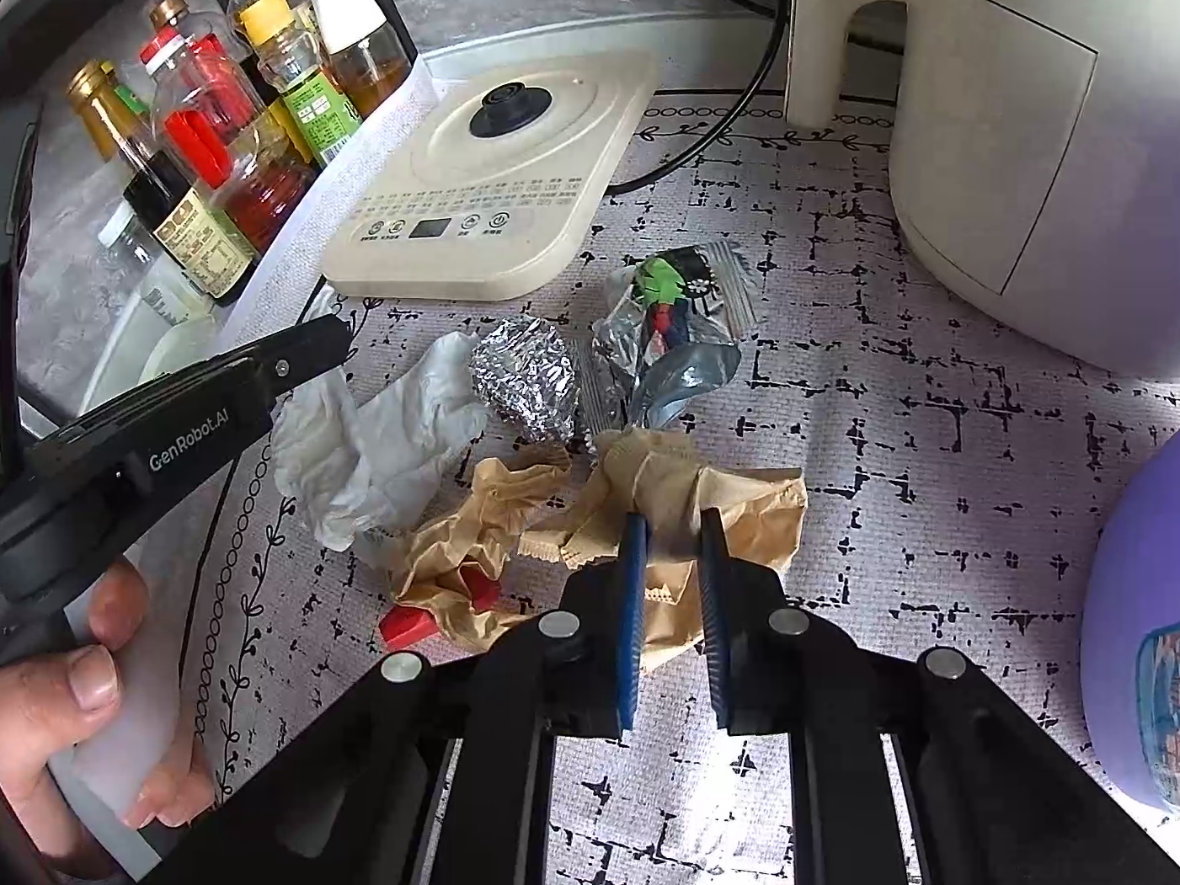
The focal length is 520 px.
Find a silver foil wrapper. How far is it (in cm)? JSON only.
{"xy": [523, 370], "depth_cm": 17.4}
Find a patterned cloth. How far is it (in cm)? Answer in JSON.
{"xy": [968, 458], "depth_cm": 17.2}
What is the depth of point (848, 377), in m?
0.195
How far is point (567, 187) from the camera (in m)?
0.237
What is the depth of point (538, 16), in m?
0.309
